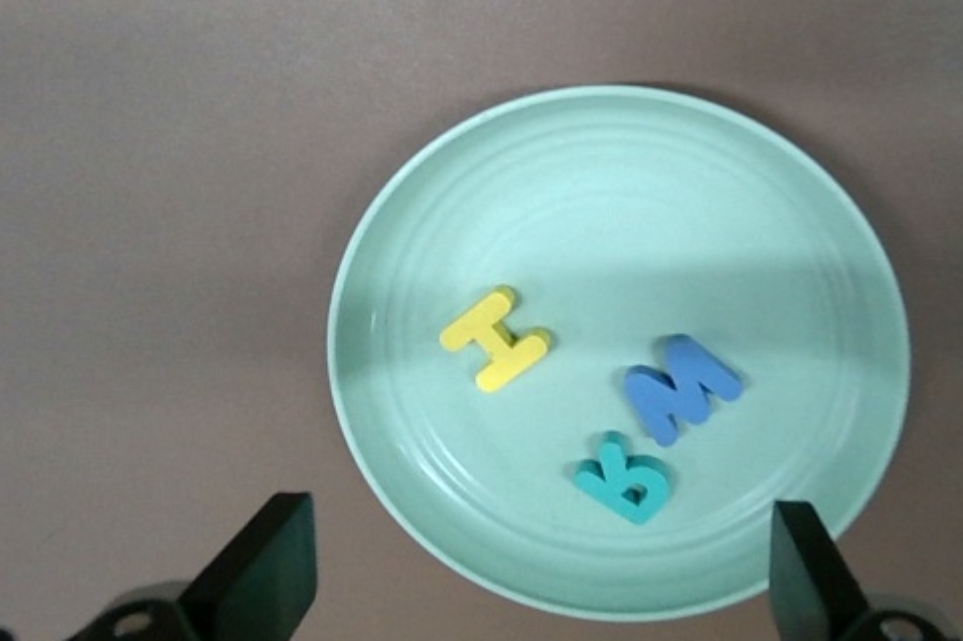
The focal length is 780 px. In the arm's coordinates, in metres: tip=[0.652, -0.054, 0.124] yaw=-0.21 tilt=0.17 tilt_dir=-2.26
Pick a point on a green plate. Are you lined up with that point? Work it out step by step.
Green plate: at (642, 216)
Going straight down, the gripper lands at: (592, 334)
Gap right in the picture ≈ 0.019 m
Gap up in the picture ≈ 0.045 m
Picture right, in the arm's axes = (cos(yaw), sin(yaw)) = (cos(-0.21), sin(-0.21)) = (0.978, -0.208)
Picture up, in the arm's axes = (-sin(yaw), cos(yaw)) = (0.208, 0.978)
Move = gap right × picture right + gap up × picture up = 0.019 × (0.978, -0.208) + 0.045 × (0.208, 0.978) = (0.028, 0.040) m
Target = tip + move = (0.652, -0.054) + (0.028, 0.040) = (0.680, -0.014) m
Length of the move = √(0.028² + 0.040²) = 0.049 m
Lined up (within 0.02 m)? 0.049 ≥ 0.02, so no
